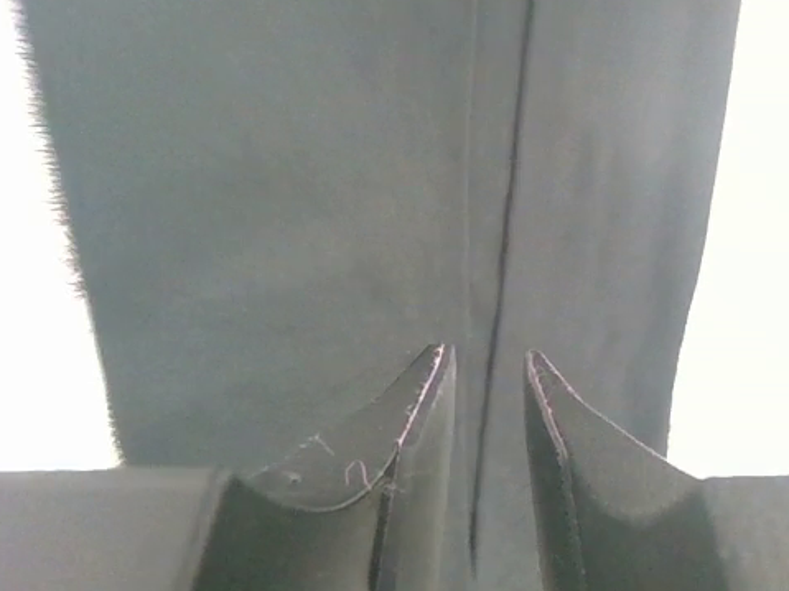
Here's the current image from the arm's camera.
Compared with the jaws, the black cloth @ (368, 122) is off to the left.
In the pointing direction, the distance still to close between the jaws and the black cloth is 8.3 cm.
